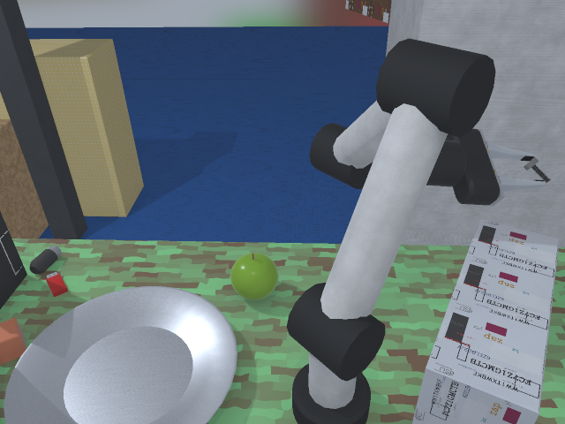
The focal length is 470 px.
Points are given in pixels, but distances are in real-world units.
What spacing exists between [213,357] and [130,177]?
5.140 ft

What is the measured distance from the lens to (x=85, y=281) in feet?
2.21

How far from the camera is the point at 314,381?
45.3 cm

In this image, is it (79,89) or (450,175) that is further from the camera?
(79,89)

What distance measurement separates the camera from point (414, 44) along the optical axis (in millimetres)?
363

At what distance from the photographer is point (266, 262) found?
61.5 cm

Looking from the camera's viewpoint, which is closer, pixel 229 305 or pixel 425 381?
pixel 425 381

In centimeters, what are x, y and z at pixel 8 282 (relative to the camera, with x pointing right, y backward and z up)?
(-37.6, -64.3, -9.6)

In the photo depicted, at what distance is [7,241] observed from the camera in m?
0.64

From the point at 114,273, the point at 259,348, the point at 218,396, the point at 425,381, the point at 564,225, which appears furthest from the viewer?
the point at 564,225

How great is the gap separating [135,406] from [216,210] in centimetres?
149.0

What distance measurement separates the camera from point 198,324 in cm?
58.5

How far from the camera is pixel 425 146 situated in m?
0.36

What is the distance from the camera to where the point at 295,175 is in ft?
7.24

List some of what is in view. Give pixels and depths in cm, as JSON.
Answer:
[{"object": "box", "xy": [493, 332], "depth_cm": 29.1}, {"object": "plate", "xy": [126, 362], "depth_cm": 55.0}, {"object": "plug", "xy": [44, 260], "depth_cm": 68.3}]

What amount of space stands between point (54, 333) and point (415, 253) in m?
0.51

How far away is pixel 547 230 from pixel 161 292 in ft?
4.52

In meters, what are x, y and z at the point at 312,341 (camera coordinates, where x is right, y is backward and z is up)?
(0.026, -0.414, -0.114)
